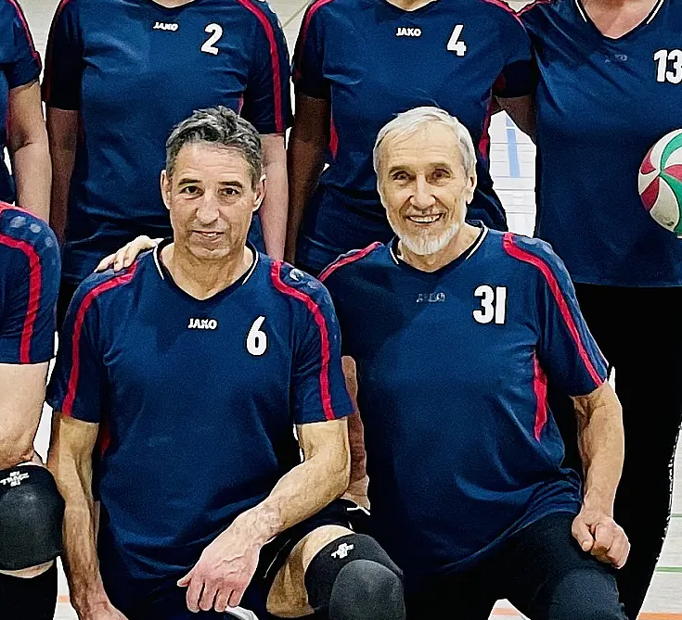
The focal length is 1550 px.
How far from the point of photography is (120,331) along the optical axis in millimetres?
2721

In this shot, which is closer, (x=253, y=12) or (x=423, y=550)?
(x=423, y=550)

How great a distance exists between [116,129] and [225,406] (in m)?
0.81

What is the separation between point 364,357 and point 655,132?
2.66 feet

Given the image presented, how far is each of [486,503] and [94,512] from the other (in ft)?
2.29

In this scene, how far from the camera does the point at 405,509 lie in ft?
8.98

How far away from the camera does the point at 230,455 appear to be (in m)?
2.69

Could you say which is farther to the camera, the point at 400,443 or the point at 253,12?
the point at 253,12

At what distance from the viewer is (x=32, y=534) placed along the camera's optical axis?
259 centimetres

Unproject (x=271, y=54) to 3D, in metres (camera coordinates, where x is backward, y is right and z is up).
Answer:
(-3.33, -0.15, 0.55)

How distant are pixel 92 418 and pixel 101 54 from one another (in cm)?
89

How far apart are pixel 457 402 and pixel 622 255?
66cm

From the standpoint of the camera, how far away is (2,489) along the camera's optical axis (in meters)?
2.64

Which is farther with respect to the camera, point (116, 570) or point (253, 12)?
point (253, 12)

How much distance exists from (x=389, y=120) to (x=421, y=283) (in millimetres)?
559

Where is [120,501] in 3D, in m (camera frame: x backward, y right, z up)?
(-2.72, -0.39, -0.34)

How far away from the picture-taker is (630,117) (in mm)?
3145

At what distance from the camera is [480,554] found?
272 cm

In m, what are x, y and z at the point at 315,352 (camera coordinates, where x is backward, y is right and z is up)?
(-2.71, -0.04, -0.07)

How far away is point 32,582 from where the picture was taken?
8.64ft

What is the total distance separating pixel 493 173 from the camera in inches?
340
